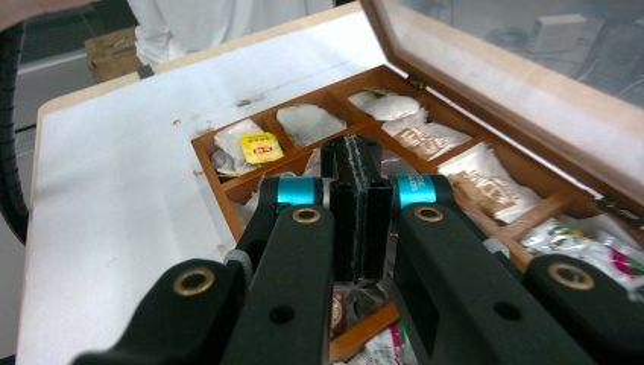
Hauling the lid over to the yellow tag @ column 260, row 146, which side of the lid is the trailing side, right or left?
right
Treating the picture as a map oriented with north at the top, which is further south: the yellow tag @ column 260, row 146 or the lid?
the yellow tag
An arrow in the image starts at the lid and ends at the yellow tag @ column 260, row 146. Ignoring vertical movement, which way does it point, left or right?
left
